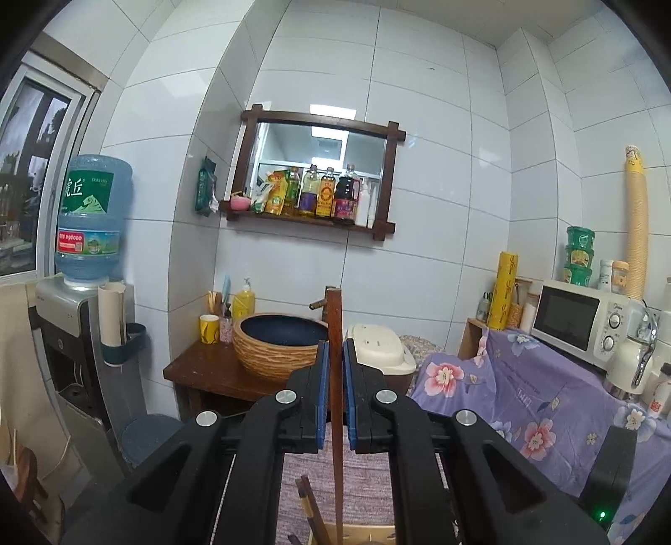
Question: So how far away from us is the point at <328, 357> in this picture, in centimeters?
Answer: 10.9

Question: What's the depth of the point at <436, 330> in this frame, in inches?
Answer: 48.3

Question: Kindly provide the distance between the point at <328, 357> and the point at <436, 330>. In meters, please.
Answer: 1.248

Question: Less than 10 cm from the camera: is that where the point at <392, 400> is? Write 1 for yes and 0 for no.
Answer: 1

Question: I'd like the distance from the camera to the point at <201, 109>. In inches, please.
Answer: 25.2

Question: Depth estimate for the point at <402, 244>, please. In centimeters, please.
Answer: 115.6

